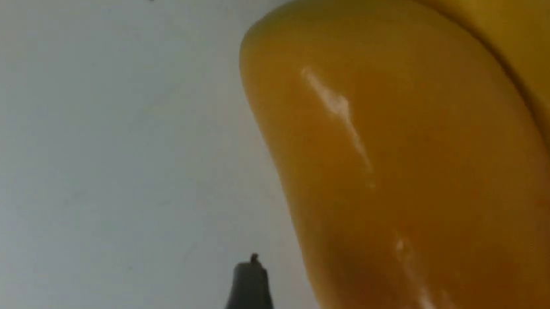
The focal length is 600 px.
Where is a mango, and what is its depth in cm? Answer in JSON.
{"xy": [427, 205], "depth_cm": 13.8}
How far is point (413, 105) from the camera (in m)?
0.141
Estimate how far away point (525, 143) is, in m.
0.151
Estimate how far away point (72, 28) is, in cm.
18.3
